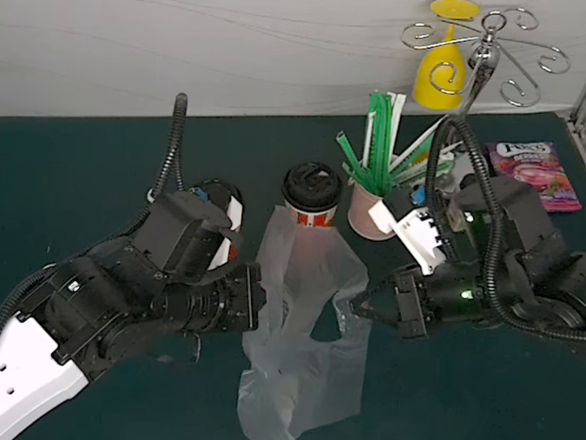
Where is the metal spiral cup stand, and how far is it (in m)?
(490, 48), 0.925 m
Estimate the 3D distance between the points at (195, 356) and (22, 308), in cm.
19.4
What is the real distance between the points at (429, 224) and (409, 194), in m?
0.036
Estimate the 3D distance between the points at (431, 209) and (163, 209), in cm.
27.7
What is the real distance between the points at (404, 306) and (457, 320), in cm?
5.3
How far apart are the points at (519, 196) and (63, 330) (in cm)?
38.6
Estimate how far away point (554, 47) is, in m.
0.940
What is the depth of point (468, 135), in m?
0.533
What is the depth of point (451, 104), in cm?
109.8
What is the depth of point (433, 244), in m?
0.640
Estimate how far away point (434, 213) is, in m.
0.634
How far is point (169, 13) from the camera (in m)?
1.098
